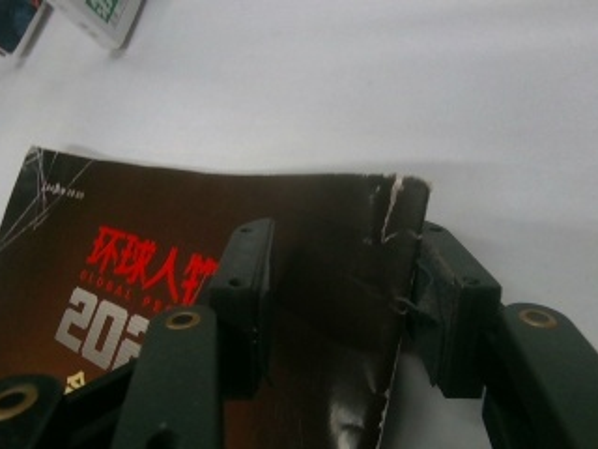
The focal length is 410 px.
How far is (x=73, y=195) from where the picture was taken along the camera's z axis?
0.624 ft

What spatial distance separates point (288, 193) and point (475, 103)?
0.199ft

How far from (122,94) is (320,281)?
0.169 metres

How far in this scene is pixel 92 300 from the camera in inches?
6.31

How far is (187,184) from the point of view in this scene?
0.157 metres

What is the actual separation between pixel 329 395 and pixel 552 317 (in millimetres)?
44

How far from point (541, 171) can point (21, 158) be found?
0.878 feet

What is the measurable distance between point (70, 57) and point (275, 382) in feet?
0.827

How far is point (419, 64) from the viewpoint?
13.1 cm

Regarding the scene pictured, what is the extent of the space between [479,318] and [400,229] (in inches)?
1.03

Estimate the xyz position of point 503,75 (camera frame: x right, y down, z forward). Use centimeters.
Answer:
(5.9, -4.3, 11.7)

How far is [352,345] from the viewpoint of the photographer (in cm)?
8.5

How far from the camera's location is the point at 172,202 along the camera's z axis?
0.157m

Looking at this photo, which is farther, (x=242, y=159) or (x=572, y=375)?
(x=242, y=159)

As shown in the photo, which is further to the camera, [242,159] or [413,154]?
[242,159]

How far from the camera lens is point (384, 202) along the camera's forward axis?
0.093 m

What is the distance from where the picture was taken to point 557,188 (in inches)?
4.00

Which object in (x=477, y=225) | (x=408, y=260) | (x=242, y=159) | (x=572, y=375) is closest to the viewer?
(x=572, y=375)

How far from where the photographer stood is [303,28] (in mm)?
161

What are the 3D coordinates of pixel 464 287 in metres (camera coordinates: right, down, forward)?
(0.027, 0.010, 0.067)

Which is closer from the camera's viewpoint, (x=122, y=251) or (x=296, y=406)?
(x=296, y=406)

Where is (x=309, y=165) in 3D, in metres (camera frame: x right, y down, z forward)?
(0.004, -0.020, 0.140)

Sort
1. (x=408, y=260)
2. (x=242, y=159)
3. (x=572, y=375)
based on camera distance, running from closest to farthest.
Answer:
(x=572, y=375) < (x=408, y=260) < (x=242, y=159)
